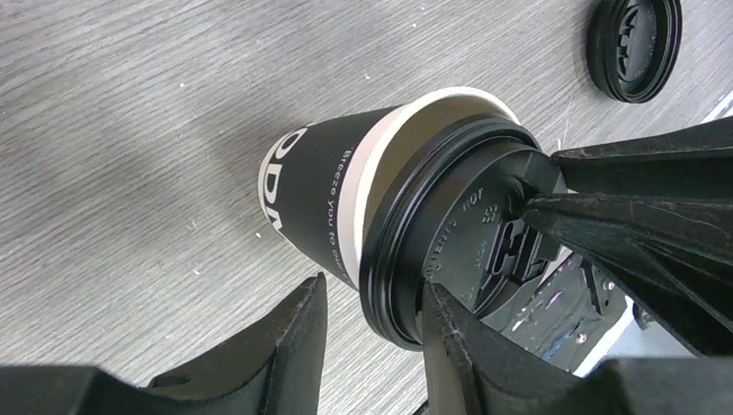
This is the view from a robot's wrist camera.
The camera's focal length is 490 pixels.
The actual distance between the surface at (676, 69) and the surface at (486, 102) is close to 410 mm.
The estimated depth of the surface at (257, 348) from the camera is 89 mm.
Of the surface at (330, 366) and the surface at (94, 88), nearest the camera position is the surface at (94, 88).
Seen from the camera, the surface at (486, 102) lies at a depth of 170 mm.
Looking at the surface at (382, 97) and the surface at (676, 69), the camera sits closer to the surface at (382, 97).
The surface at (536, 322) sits 395 mm from the camera.
